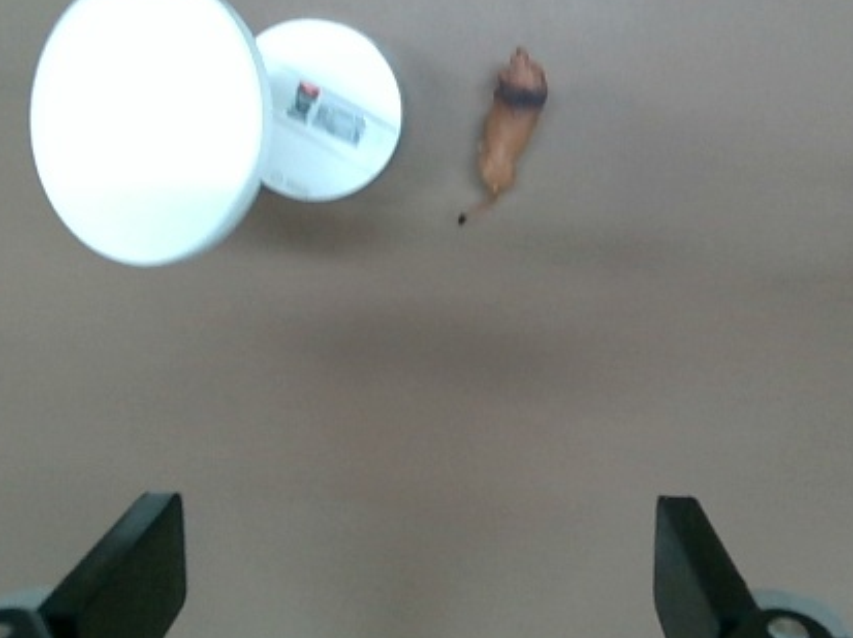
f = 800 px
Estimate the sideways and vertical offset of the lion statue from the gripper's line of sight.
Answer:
3.3 cm right and 8.5 cm up
